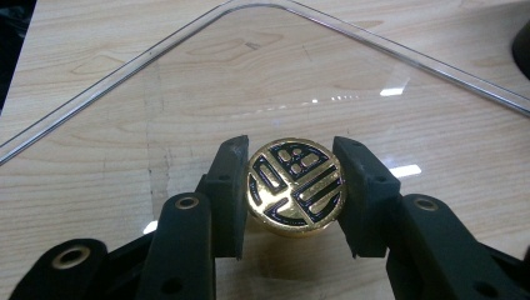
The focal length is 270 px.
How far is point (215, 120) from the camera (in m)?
0.14
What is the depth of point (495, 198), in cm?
11.9
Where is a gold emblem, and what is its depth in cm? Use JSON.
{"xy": [295, 181], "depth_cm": 7.4}
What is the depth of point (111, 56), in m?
0.17
